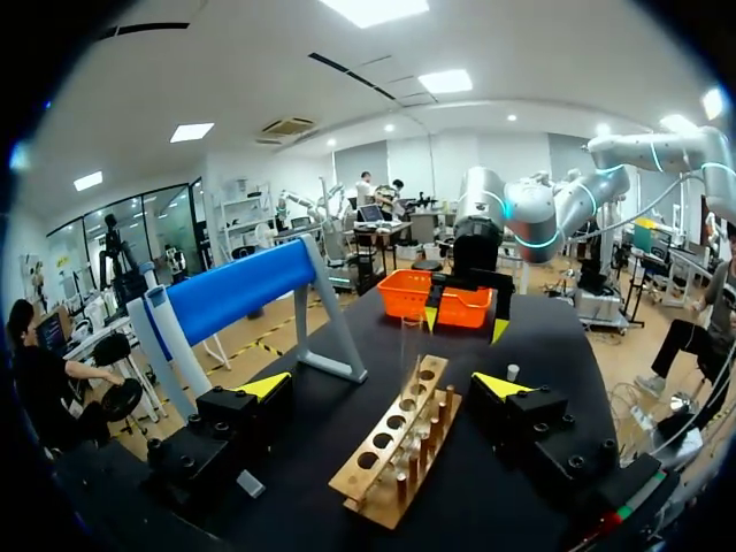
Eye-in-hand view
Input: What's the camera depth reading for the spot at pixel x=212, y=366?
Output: 1.64 metres.
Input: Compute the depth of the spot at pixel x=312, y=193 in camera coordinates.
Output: Somewhere near 5.63 metres.
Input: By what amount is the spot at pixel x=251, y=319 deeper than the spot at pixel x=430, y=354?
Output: The gap is 1.95 metres.
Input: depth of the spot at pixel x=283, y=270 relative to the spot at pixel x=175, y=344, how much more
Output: I'd say 0.16 metres.
